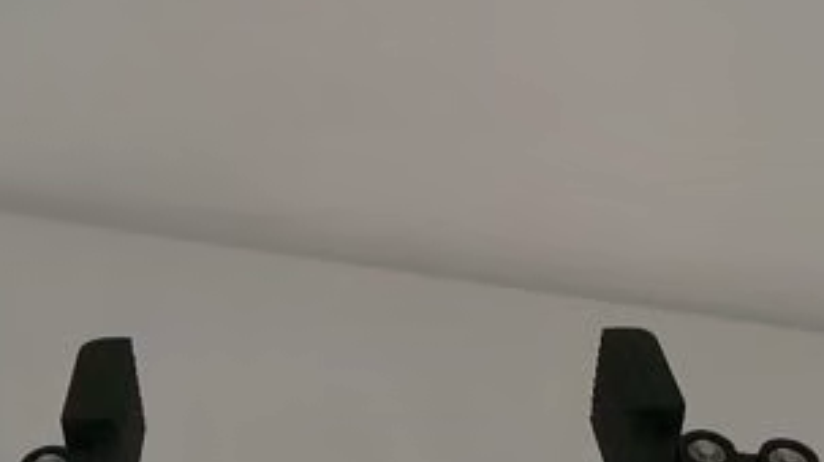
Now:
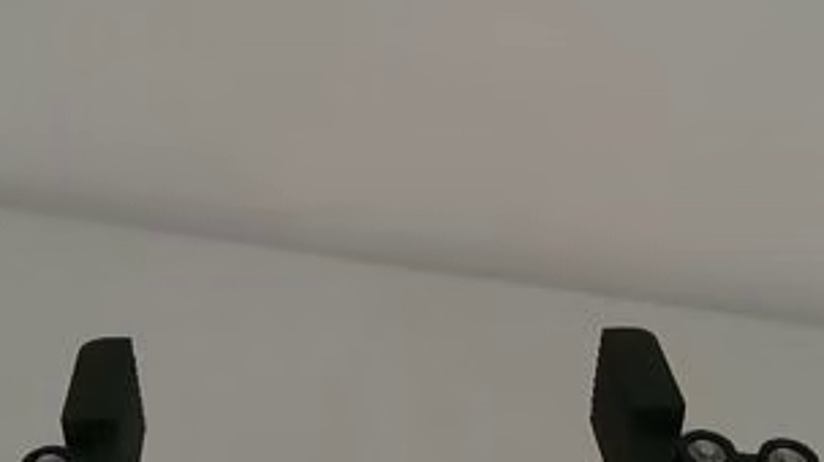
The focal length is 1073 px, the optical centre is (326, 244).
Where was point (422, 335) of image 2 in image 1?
[420, 339]
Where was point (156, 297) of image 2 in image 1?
[154, 302]
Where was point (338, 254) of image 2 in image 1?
[336, 258]
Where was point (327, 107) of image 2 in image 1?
[324, 111]
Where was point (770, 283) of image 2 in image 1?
[769, 286]
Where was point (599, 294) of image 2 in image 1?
[594, 298]
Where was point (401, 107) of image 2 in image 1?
[397, 111]
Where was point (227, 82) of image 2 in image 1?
[224, 87]
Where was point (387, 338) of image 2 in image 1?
[385, 342]
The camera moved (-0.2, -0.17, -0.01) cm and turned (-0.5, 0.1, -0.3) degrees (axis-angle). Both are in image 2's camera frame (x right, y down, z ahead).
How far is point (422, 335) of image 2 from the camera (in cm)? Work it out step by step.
Same point in image 1: (420, 339)
Lens distortion: small
With the camera's turn undone = (420, 339) rotated by (0.5, -0.1, 0.3) degrees = (418, 330)
Disparity in y = 330 − 335 = -5 px, too small to triangulate
Estimated depth ≈ 42.1 cm
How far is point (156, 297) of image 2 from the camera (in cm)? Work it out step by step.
Same point in image 1: (154, 302)
Lens distortion: small
With the camera's turn undone = (154, 302) rotated by (0.5, -0.1, 0.3) degrees = (152, 292)
Disparity in y = 292 − 297 = -5 px, too small to triangulate
Estimated depth ≈ 44.7 cm
